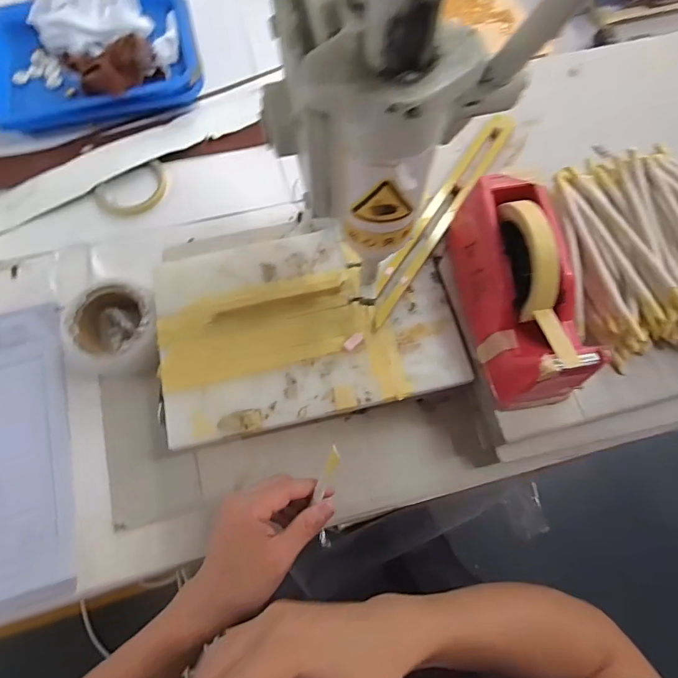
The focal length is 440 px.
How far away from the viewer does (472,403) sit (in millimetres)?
466

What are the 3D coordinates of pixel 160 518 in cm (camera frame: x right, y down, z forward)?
(-18.1, 18.1, 44.3)

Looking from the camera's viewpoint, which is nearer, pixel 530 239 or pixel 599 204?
pixel 530 239

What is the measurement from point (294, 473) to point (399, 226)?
0.966 ft

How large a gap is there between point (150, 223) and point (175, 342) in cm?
20.4

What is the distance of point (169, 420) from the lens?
1.373 feet

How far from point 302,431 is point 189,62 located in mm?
518

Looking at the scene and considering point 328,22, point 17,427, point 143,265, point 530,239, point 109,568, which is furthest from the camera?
point 143,265

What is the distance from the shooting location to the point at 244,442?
1.533ft

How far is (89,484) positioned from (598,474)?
3.711 ft

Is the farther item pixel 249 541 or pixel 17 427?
pixel 17 427

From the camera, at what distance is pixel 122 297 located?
1.559 feet

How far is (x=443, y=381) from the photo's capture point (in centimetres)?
42.9

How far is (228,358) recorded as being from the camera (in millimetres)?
438

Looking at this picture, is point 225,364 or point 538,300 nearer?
point 538,300

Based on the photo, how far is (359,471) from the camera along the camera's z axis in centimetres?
46.3

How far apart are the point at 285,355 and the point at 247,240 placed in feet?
0.606

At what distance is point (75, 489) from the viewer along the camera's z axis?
450 mm

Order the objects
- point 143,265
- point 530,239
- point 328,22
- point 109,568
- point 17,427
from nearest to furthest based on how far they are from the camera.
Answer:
1. point 328,22
2. point 530,239
3. point 109,568
4. point 17,427
5. point 143,265

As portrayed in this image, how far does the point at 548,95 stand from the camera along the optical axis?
0.596 metres

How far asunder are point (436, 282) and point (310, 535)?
0.907 ft

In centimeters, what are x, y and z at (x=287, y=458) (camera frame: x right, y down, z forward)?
(-5.6, 12.8, 46.9)

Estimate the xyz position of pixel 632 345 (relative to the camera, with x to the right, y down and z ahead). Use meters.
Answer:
(0.278, 0.006, 0.414)
